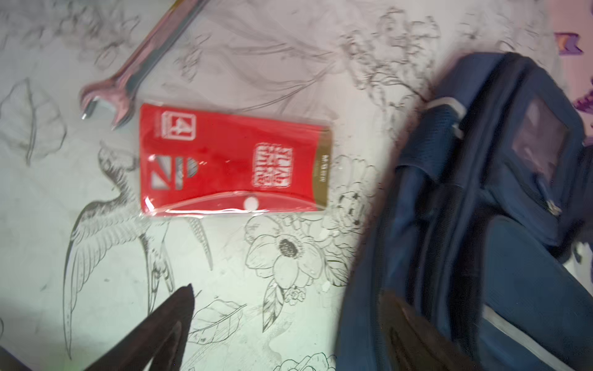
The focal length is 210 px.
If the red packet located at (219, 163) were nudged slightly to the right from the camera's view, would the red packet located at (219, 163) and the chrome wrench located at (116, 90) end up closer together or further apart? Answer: further apart
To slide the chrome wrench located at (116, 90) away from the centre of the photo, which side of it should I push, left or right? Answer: right
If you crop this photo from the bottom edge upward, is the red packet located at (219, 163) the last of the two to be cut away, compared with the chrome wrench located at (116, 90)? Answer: no
